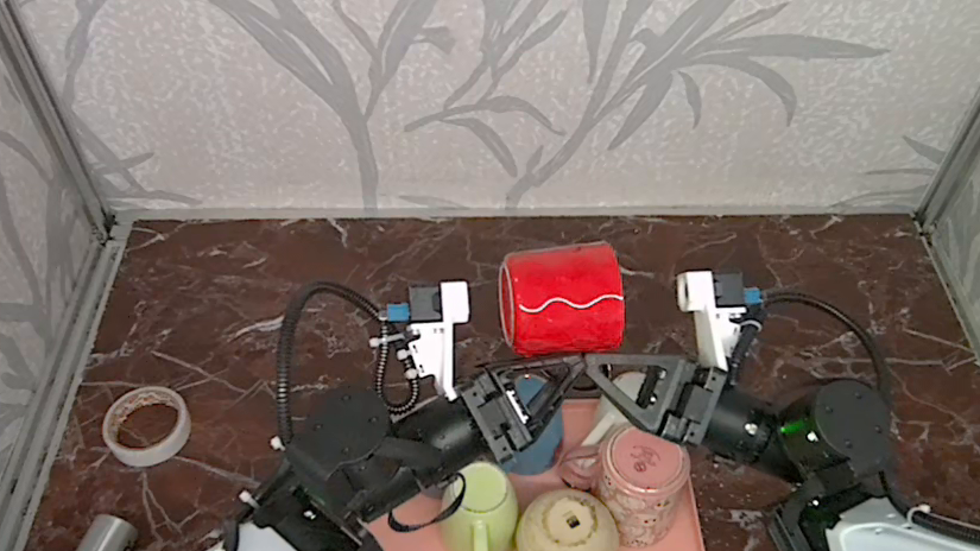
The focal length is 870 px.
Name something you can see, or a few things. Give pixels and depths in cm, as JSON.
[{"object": "tape roll", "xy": [164, 450], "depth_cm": 98.4}]
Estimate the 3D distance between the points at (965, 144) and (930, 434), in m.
0.408
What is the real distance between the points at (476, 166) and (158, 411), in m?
0.529
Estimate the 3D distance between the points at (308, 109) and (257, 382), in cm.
36.4
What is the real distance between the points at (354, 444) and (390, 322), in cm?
12.8
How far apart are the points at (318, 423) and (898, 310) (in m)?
0.860
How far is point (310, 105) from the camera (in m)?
1.142
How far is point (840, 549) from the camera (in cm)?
63.9
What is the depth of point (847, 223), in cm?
123.9
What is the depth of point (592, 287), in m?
0.677
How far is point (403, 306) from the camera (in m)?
0.674
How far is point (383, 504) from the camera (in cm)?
64.6
